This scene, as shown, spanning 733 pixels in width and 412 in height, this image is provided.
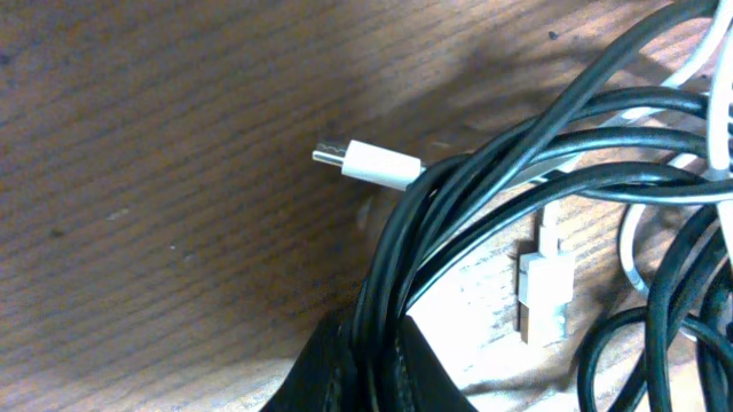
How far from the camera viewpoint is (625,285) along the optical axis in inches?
4.35

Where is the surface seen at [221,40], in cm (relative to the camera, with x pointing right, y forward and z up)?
(-3.1, 7.8, 3.5)

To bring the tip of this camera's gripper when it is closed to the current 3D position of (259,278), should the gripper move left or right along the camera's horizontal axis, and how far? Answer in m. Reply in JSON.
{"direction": "left", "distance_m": 0.026}

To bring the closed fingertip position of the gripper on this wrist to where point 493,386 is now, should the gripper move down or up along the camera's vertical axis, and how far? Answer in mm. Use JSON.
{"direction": "down", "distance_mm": 20}

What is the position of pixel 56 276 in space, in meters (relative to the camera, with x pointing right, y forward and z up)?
(-0.070, 0.083, -0.016)

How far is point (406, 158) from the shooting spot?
0.279 feet

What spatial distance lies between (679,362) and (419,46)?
131 millimetres

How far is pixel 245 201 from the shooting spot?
86mm

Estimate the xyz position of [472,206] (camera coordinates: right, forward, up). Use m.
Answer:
(0.022, 0.078, 0.000)

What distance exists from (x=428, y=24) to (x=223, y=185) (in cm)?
6.0

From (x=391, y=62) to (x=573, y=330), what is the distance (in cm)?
9.3

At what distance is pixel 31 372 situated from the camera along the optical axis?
0.283 ft

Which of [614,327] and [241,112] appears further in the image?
[614,327]

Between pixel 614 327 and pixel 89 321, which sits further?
pixel 614 327

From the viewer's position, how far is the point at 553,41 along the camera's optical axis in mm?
90

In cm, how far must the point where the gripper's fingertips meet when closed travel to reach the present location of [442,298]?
2.3

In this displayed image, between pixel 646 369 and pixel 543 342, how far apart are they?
0.024 meters

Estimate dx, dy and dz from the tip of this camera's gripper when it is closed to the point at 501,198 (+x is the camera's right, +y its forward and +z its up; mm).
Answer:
(35, 0, 36)

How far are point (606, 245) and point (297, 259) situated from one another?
0.087m

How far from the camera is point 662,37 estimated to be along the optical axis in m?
0.095

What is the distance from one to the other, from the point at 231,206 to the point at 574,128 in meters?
0.086

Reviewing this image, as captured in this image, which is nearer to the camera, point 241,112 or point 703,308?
point 241,112

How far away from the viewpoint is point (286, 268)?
91mm

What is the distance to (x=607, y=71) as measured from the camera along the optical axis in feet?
0.239

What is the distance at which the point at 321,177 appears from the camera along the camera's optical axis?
0.289 ft
